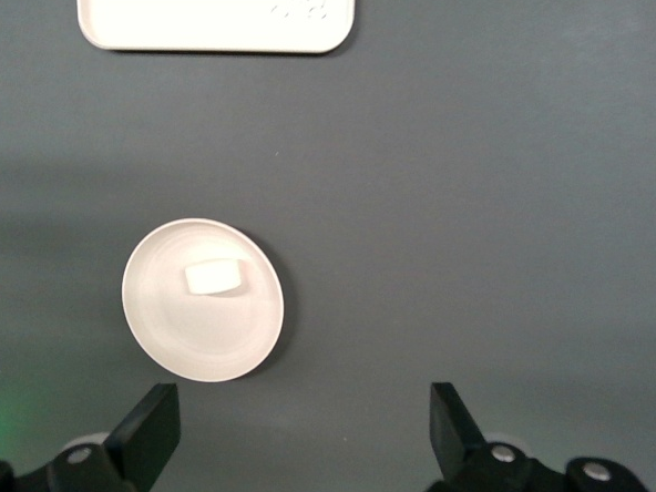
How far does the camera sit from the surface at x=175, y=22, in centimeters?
46.6 cm

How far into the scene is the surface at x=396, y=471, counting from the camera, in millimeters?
534 mm

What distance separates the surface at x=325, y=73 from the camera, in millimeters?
463 mm

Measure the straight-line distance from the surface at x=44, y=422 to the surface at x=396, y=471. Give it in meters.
0.479 m

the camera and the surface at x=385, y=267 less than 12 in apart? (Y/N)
N

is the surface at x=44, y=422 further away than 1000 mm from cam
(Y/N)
N

